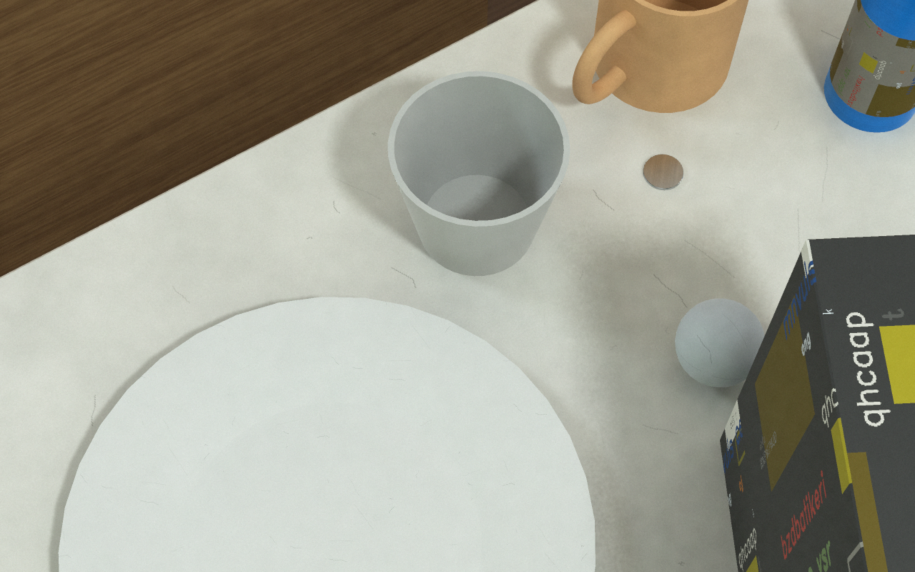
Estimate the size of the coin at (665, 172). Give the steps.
True span ≈ 2.1 cm
Edges: (643, 172), (683, 172)
Apparent span = 683 - 643 = 40 px
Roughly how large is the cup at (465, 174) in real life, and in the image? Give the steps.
True span ≈ 9.6 cm
Edges: (427, 251), (514, 77)
Apparent span = √((514 - 427)² + (251 - 77)²) = 195 px
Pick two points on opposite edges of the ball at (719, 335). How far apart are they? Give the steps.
True span ≈ 4.2 cm
Edges: (699, 382), (734, 301)
Apparent span = √((734 - 699)² + (382 - 301)²) = 88 px
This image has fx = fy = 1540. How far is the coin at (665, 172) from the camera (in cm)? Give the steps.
Distance = focal length · true span / apparent span = 1540 · 2.1 / 40 = 80.8 cm
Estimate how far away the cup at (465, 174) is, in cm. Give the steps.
Distance = focal length · true span / apparent span = 1540 · 9.6 / 195 = 75.8 cm
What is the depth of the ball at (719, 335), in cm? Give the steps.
Distance = focal length · true span / apparent span = 1540 · 4.2 / 88 = 73.5 cm
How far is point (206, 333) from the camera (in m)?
0.75
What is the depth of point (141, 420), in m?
0.73
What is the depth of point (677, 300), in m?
0.78
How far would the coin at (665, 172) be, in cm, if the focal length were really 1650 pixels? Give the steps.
Distance = focal length · true span / apparent span = 1650 · 2.1 / 40 = 86.6 cm
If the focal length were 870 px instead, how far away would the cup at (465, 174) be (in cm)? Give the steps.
Distance = focal length · true span / apparent span = 870 · 9.6 / 195 = 42.8 cm
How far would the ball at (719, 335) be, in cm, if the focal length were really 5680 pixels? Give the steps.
Distance = focal length · true span / apparent span = 5680 · 4.2 / 88 = 271.1 cm
